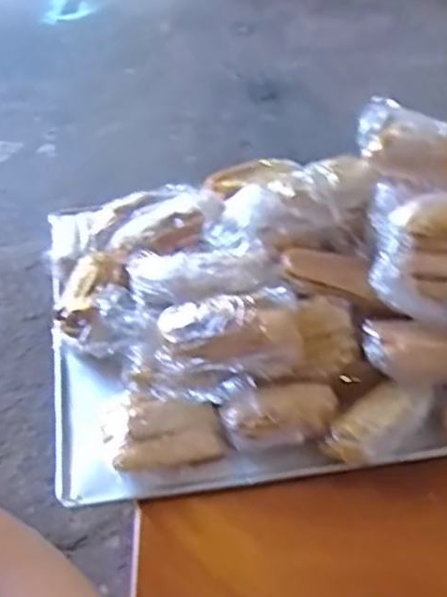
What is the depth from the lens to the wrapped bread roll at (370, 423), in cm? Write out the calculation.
Edges: (338, 460), (423, 384)
True span across the line of sight ≈ 7.3 cm
Span in pixels = √((423 - 338)² + (460 - 384)²) = 114 px
Focal length ≈ 650 px
Distance = focal length × true span / span in pixels = 650 × 7.3 / 114 = 41.6 cm
